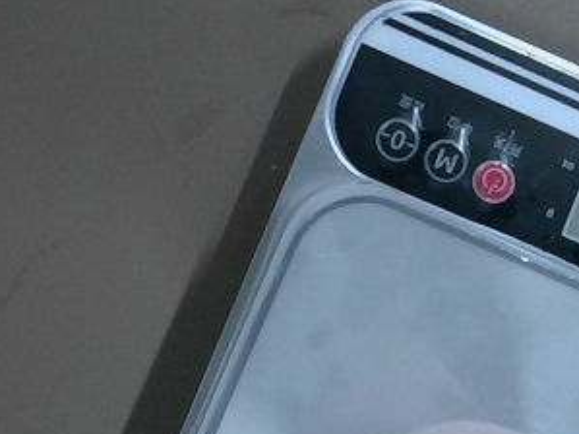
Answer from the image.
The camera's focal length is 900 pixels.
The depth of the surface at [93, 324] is 26.0 centimeters.
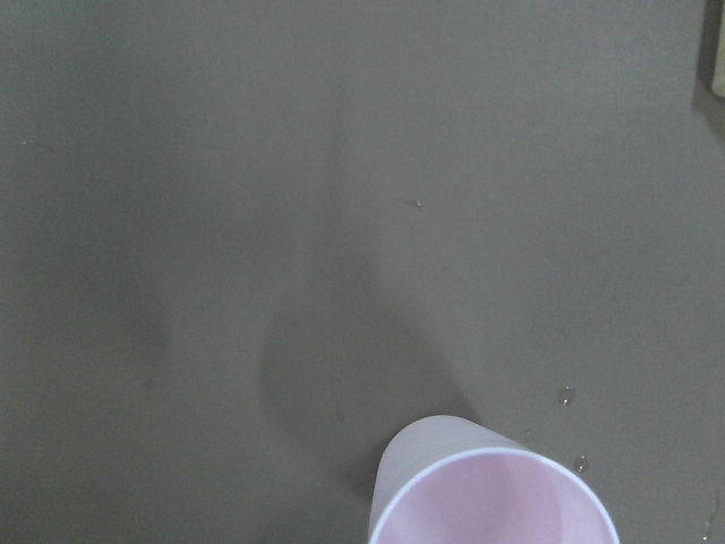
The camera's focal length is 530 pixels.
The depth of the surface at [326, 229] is 23.5 centimeters.
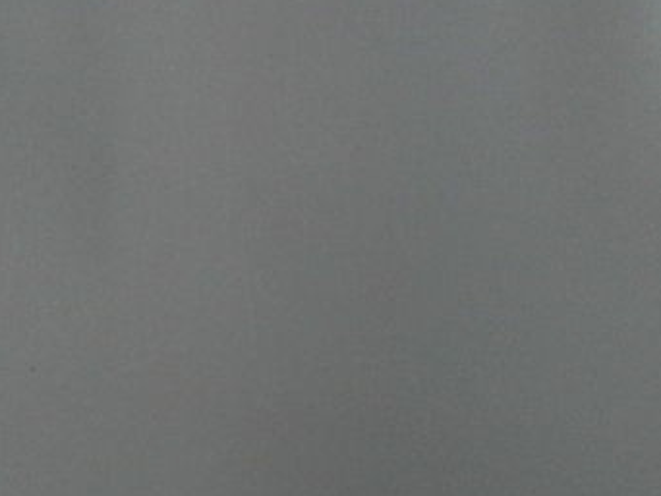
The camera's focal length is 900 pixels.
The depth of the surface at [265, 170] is 35.0 centimeters.
